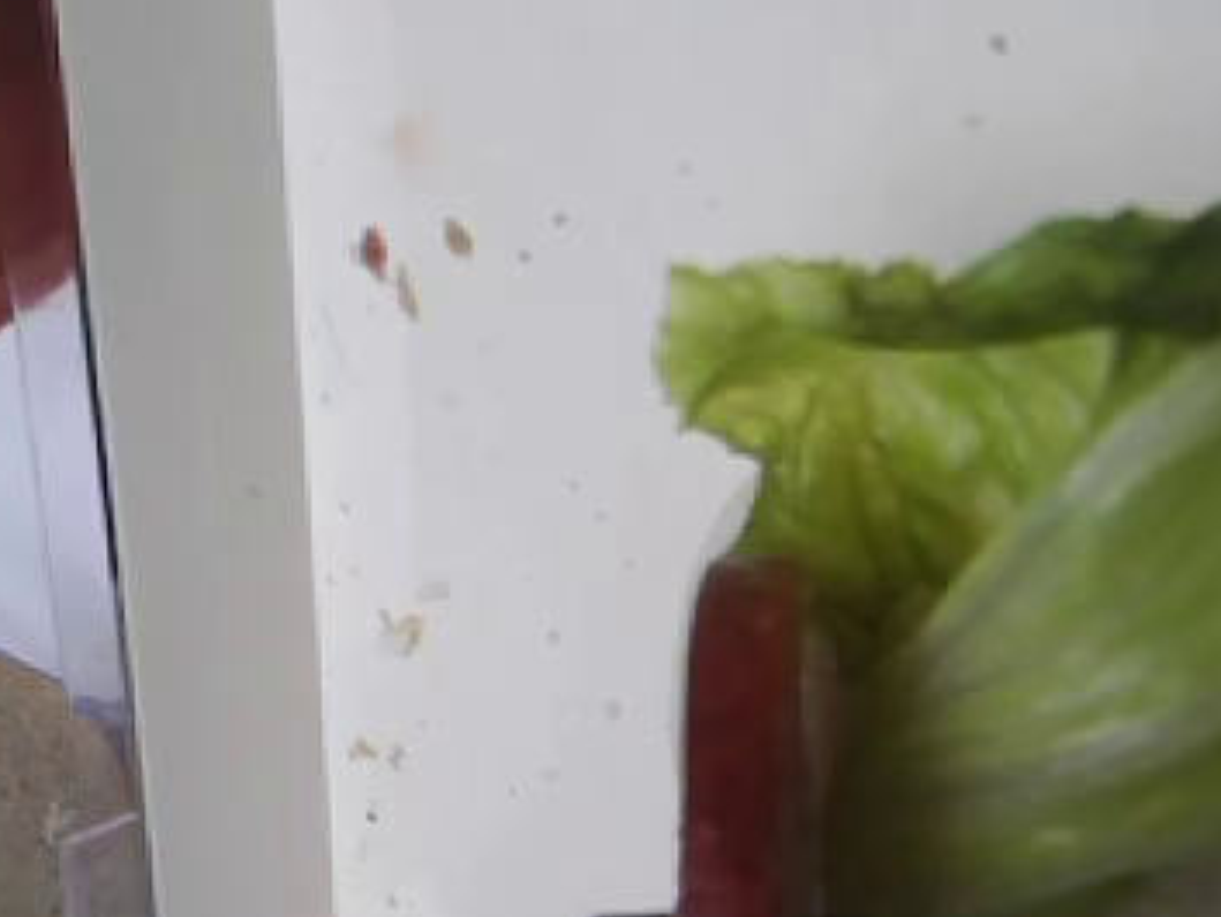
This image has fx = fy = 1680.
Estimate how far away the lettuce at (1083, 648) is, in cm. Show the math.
Actual span ≈ 4.4 cm
Endpoints: (1030, 233), (1113, 875)
Span in pixels = √((1113 - 1030)² + (875 - 233)²) = 647 px
Distance from the camera = focal length · actual span / span in pixels = 1680 · 4.4 / 647 = 11.4 cm
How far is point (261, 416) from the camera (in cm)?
22.1
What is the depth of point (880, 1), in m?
0.152
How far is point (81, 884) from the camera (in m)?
0.240
